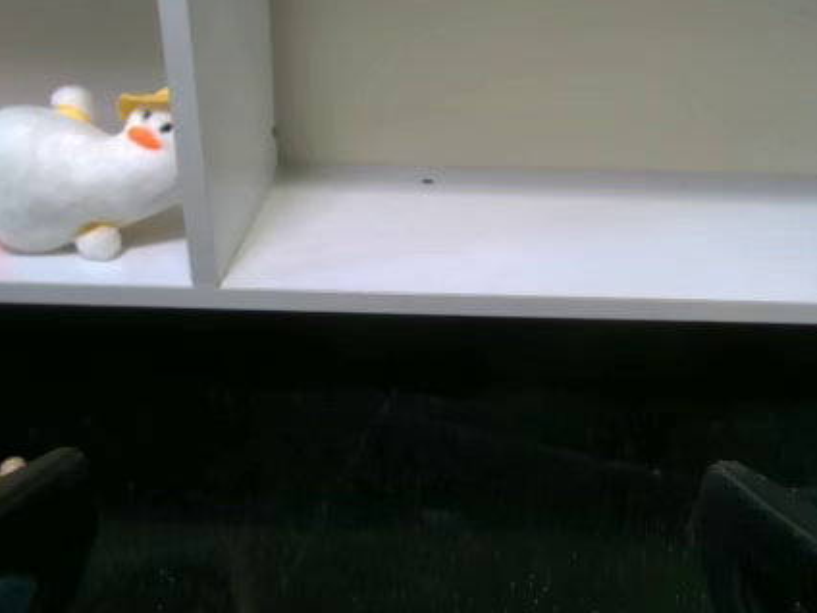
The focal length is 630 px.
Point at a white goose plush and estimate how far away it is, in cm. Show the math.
Position in the image: (66, 182)
Edge pixels: (22, 251), (25, 107)
Size in pixels = sqrt((25 - 22)**2 + (251 - 107)**2) = 144 px
True size ~ 7.5 cm
Distance from the camera = focal length * true size / size in pixels = 630 * 7.5 / 144 = 32.8 cm
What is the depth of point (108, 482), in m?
0.318
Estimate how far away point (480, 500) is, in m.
0.312
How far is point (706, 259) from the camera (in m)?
0.361
